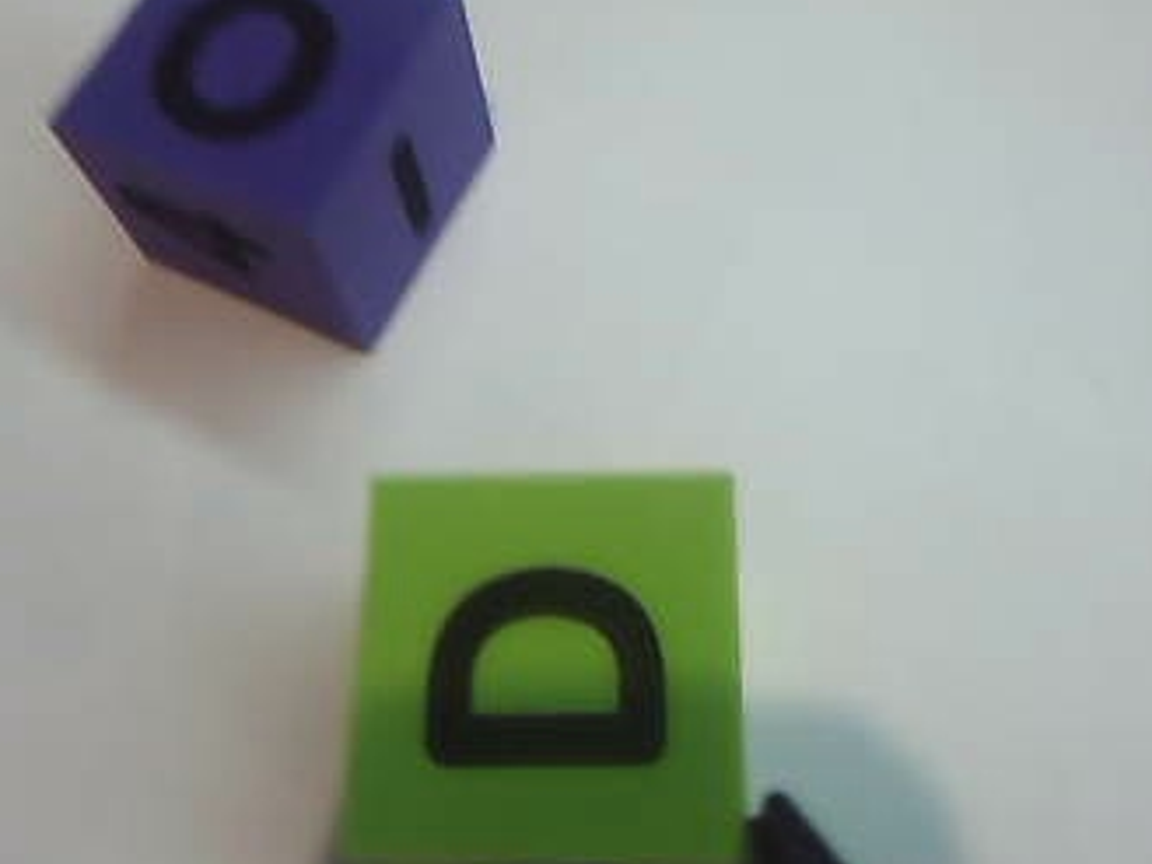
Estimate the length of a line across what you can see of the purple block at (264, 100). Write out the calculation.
Physical size ≈ 6.7 cm
Edge pixels: (129, 19), (450, 212)
Apparent size = √((450 - 129)² + (212 - 19)²) = 375 px
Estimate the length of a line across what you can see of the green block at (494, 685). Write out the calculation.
Physical size ≈ 5.0 cm
Edge pixels: (358, 685), (740, 685)
Apparent size = 740 - 358 = 382 px
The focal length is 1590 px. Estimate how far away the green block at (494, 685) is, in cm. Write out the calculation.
Depth = focal length × physical size / apparent size = 1590 × 5.0 / 382 = 20.8 cm
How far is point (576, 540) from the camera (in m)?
0.218
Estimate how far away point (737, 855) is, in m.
0.200
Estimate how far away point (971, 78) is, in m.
0.301
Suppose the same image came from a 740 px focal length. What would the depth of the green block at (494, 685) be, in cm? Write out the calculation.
Depth = focal length × physical size / apparent size = 740 × 5.0 / 382 = 9.7 cm
